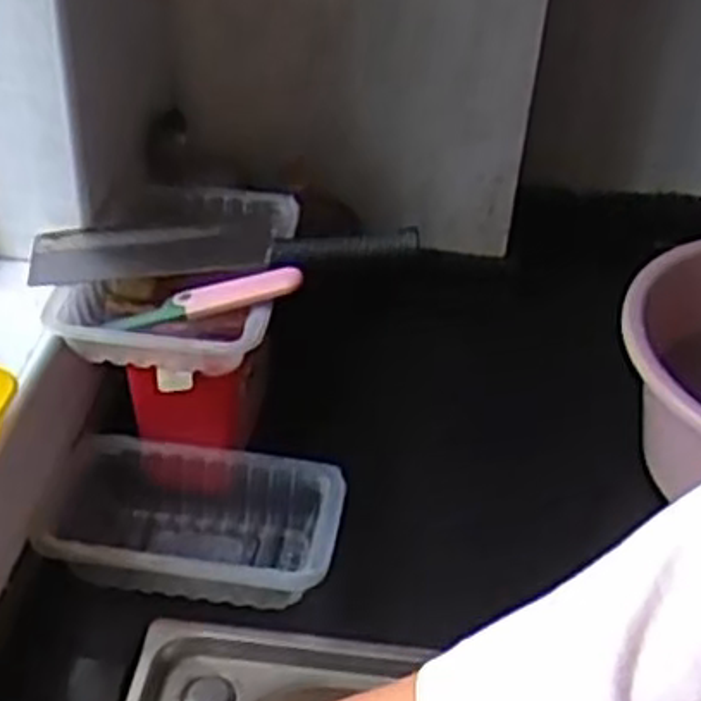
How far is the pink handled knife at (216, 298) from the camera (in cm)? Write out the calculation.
Edge pixels: (107, 326), (302, 277)
Physical span parallel to the image plane ≈ 14.8 cm
Apparent span = √((302 - 107)² + (326 - 277)²) = 201 px
Focal length ≈ 1100 px
Depth = focal length × physical span / apparent span = 1100 × 14.8 / 201 = 81.0 cm
